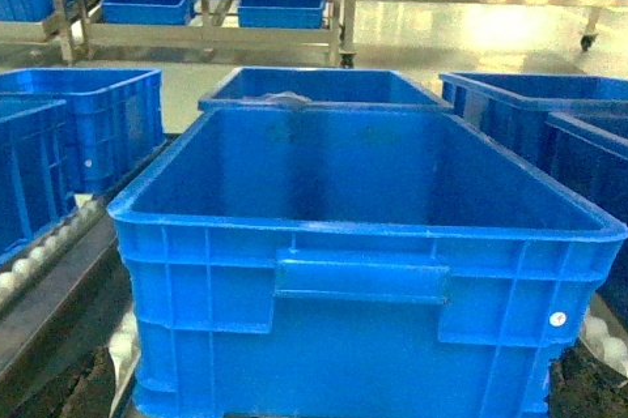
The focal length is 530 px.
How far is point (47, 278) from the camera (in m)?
0.553
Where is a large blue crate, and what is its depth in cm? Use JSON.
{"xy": [369, 264], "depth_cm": 31.1}
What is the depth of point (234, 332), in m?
0.352
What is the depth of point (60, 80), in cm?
114.8
